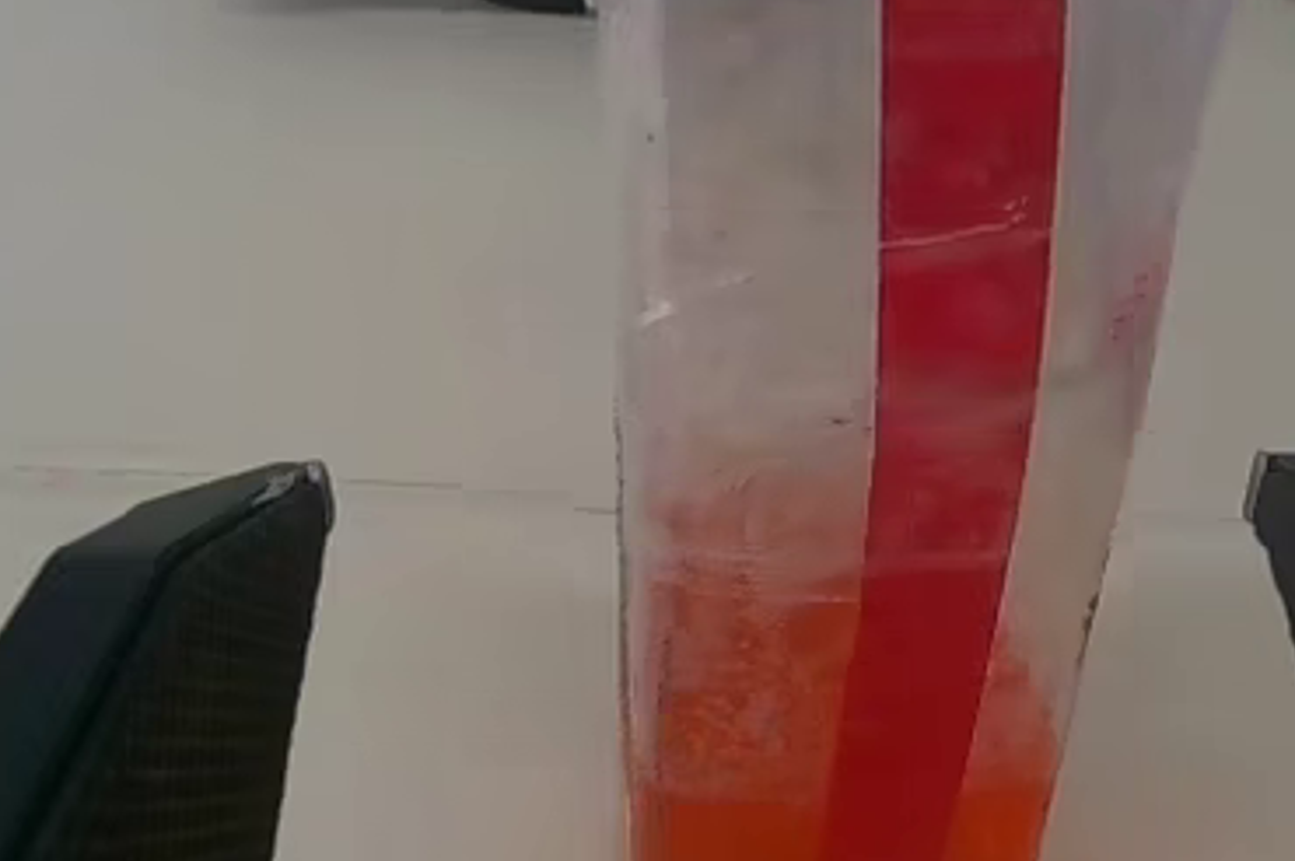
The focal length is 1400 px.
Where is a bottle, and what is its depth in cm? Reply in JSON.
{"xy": [915, 1], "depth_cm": 8.9}
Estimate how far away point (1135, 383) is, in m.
0.109
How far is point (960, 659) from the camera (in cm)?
11.9
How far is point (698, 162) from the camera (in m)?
0.097
